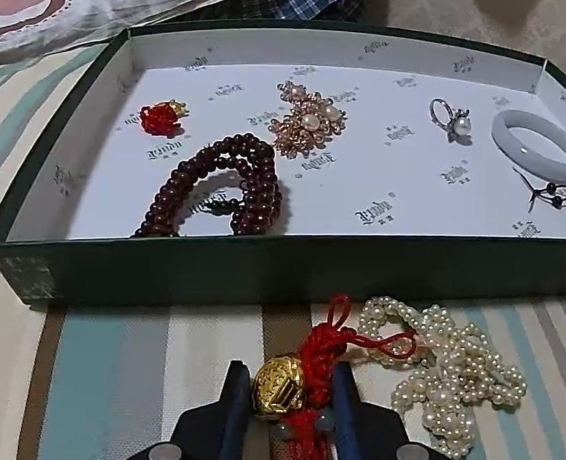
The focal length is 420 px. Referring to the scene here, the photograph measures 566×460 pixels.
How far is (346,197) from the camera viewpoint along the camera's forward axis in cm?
18.8

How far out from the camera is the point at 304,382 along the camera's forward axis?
117mm

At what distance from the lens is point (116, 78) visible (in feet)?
0.811

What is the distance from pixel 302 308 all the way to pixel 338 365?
1.38 inches

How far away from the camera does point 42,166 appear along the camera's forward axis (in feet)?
0.516

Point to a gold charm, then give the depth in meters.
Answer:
(279, 386), 0.116 meters

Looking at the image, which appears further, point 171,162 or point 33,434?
point 171,162

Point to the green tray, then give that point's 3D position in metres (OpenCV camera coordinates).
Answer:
[360,275], at (0.025, 0.014, 0.134)

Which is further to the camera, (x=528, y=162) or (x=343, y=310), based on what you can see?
(x=528, y=162)

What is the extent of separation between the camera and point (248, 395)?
108 millimetres

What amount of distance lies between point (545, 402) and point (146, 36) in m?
0.310

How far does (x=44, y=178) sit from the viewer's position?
0.521 feet

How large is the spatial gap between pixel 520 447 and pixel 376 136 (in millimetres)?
171

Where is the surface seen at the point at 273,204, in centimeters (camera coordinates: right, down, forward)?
(-0.4, -1.0, 16.9)

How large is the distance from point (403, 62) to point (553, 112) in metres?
0.128

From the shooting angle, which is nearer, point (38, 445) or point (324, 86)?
point (38, 445)

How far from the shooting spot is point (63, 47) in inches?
17.79

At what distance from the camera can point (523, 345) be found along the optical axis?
13.8cm

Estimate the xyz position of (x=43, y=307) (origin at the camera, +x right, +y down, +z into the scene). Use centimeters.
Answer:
(-9.1, 2.7, 14.0)
